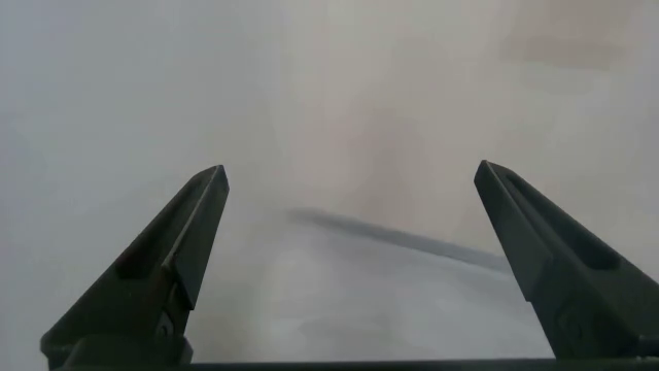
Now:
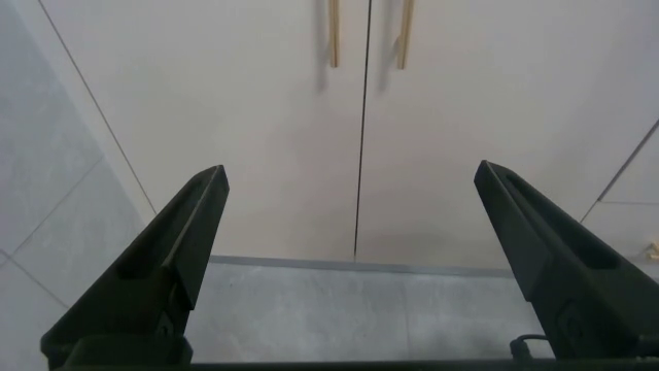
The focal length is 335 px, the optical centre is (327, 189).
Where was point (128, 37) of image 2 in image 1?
[359, 25]
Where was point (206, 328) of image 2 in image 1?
[323, 277]
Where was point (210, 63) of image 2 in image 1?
[415, 54]
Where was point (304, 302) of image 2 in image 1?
[407, 275]
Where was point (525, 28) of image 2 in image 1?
out of view
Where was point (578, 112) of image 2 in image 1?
out of view
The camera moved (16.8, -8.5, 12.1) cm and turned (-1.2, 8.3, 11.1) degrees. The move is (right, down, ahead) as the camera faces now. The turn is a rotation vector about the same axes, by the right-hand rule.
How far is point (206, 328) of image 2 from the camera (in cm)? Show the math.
In image 1: (323, 277)
Lens distortion: small
Corrected for the turn = (323, 277) rotated by (1.2, -8.3, -11.1) degrees = (291, 274)
Parallax in x = 291 - 206 = 85 px
Pixels from centre = 291 - 327 = -36 px
Depth = (focal length * move right - pixels from centre * move ahead) / parallax = (335 * 16.8 - (-36) * 12.1) / 85 = (5628 - (-435.6)) / 85 = 6063.6 / 85 = 71.3 cm
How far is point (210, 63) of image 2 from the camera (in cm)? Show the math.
In image 1: (415, 54)
Lens distortion: small
Corrected for the turn = (415, 54) rotated by (1.2, -8.3, -11.1) degrees = (338, 39)
Parallax in x = 338 - 210 = 128 px
Pixels from centre = 338 - 327 = 11 px
Depth = (focal length * move right - pixels from centre * move ahead) / parallax = (335 * 16.8 - 11 * 12.1) / 128 = (5628 - 133.1) / 128 = 5494.9 / 128 = 42.9 cm
